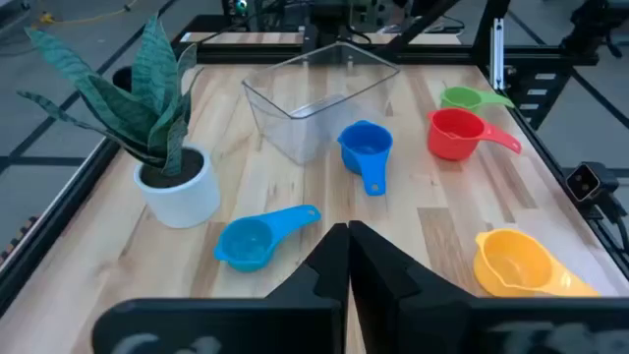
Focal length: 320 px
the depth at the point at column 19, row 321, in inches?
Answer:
13.8
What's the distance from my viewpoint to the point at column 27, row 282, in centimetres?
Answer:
37.9
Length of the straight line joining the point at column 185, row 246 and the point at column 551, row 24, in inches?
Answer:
154.2
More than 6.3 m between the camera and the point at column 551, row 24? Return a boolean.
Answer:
False
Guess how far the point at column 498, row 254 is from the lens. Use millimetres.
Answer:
380
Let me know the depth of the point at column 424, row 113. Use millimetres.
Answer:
619
